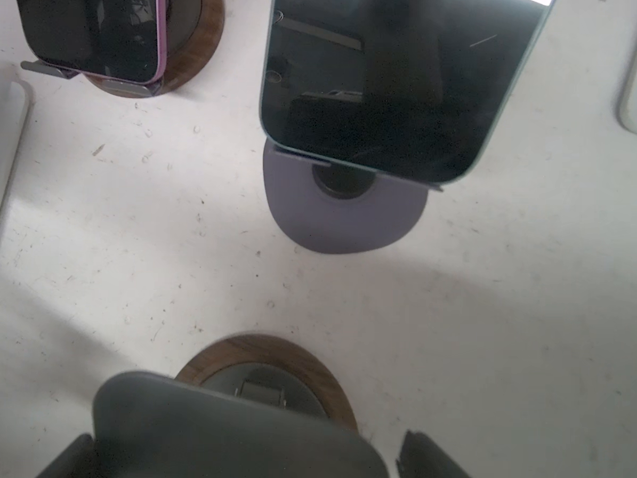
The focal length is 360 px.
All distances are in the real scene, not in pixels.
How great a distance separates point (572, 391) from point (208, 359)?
0.540ft

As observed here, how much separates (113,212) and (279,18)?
0.425 feet

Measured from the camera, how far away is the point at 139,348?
0.17 m

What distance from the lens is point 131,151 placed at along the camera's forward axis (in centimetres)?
18.5

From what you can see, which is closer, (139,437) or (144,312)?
(139,437)

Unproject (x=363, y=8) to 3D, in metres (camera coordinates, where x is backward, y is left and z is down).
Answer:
(-0.106, -0.011, -0.060)

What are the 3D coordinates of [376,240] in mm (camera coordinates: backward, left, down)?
(-188, -27, 1)

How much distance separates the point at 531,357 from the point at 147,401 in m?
0.17

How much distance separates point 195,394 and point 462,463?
0.480 feet

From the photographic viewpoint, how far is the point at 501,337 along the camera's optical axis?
18.5 cm

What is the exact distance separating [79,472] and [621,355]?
0.22 metres

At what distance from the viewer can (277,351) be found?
0.545 ft

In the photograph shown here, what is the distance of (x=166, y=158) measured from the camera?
18.7cm

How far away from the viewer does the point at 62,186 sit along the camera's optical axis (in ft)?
0.58

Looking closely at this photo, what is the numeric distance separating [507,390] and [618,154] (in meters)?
0.12

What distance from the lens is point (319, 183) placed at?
0.19 m

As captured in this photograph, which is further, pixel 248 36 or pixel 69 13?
pixel 248 36

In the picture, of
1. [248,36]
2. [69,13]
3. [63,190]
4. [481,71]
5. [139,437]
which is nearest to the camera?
[139,437]

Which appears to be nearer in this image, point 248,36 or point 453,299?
point 453,299

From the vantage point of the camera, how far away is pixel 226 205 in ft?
0.61

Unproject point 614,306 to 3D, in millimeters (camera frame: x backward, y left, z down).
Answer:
(-193, -133, 29)

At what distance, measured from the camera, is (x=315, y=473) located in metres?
0.07

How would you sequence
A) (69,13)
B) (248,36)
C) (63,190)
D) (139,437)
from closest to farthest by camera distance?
(139,437) < (69,13) < (63,190) < (248,36)
